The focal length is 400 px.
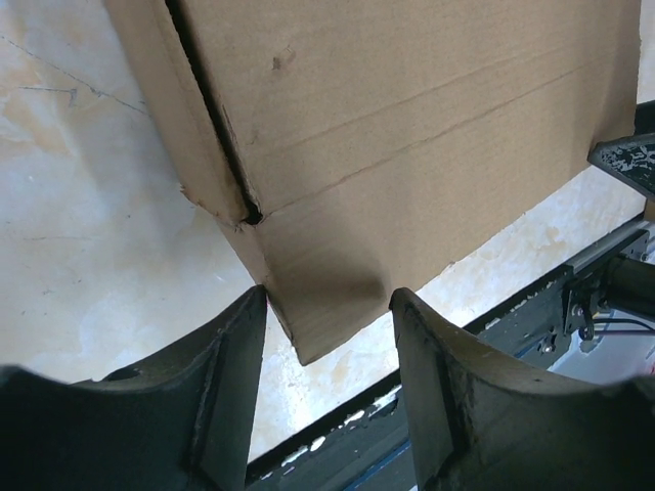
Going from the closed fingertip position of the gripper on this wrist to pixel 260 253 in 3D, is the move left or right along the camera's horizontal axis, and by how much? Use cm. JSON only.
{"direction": "left", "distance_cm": 2.3}

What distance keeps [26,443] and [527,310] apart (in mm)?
416

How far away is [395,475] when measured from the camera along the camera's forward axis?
12.85 inches

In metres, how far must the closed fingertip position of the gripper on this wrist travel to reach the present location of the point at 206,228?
0.071

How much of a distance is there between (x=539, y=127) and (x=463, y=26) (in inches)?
2.79

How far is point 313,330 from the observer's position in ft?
0.455

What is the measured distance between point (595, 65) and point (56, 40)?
238mm

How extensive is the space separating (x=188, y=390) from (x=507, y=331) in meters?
0.363

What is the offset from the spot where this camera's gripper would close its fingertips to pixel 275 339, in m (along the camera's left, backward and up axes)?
(0.033, -0.072, -0.032)

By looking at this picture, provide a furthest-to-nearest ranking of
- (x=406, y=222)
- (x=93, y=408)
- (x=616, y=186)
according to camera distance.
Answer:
(x=616, y=186) > (x=406, y=222) > (x=93, y=408)

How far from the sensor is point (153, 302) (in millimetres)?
176

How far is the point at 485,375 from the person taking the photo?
0.071 m

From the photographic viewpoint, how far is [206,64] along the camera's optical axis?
3.81 inches

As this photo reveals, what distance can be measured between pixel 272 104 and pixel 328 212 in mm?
37

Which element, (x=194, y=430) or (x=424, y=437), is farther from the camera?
(x=424, y=437)

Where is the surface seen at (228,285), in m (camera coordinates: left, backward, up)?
(0.051, -0.195, -0.019)

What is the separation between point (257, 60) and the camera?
10.2 cm

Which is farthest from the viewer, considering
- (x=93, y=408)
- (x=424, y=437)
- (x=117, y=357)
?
(x=117, y=357)

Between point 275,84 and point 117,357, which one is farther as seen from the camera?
point 117,357

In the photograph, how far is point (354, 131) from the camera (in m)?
0.125

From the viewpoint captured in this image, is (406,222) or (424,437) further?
(406,222)

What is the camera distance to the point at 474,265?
31.7 cm

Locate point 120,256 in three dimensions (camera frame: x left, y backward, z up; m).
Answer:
(0.087, -0.162, -0.004)

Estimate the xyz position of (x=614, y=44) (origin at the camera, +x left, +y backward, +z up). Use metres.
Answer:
(-0.149, -0.209, 0.107)

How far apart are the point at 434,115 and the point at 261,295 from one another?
0.088 meters

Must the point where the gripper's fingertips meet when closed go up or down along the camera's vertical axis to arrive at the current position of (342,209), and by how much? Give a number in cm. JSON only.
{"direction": "up", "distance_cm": 3.1}

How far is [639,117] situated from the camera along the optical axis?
24.6 centimetres
